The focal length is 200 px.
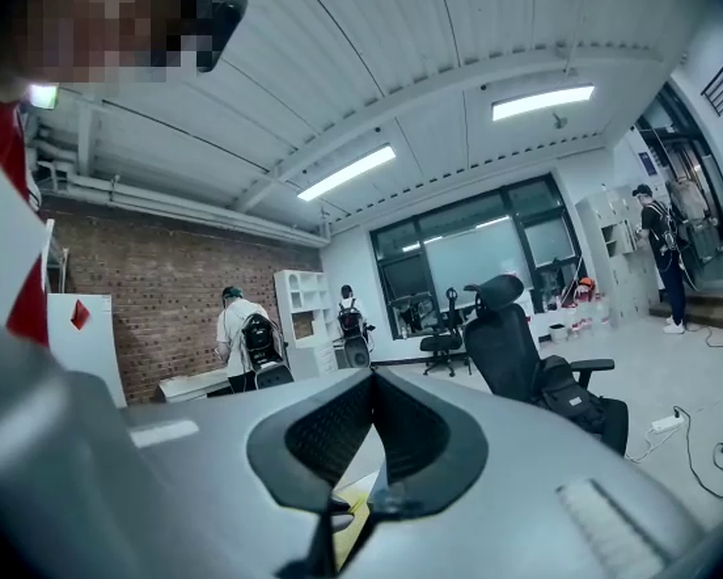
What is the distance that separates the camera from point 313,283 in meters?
3.39

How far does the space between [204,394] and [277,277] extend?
6.305ft

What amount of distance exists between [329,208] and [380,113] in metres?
2.06

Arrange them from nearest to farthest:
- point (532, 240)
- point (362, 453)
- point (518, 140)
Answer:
point (362, 453)
point (518, 140)
point (532, 240)

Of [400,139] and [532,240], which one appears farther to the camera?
[532,240]

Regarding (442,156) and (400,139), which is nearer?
(400,139)

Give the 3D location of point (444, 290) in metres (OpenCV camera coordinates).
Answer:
(1.431, 0.026, 3.235)

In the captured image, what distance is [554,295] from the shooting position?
90.68 inches

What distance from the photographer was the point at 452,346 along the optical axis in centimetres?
245.9

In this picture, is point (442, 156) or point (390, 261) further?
point (390, 261)

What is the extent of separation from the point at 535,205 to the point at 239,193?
452.7cm

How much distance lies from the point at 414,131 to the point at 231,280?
2.88 metres

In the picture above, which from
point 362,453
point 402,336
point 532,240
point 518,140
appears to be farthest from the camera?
point 402,336

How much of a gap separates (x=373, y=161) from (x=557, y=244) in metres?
3.10

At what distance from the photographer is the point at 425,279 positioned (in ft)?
11.07

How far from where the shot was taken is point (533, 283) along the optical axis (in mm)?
2468

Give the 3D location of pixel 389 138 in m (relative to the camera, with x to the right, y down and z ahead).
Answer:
(0.293, -1.655, 1.793)

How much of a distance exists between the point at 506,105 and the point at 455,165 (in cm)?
147.3

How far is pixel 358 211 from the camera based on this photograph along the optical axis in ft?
11.51

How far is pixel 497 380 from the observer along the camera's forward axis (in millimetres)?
640

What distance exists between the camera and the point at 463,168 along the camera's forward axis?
2.49 m

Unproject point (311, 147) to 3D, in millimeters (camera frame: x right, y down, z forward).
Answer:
(-521, -1396, 1651)

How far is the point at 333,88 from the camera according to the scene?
1.12 m
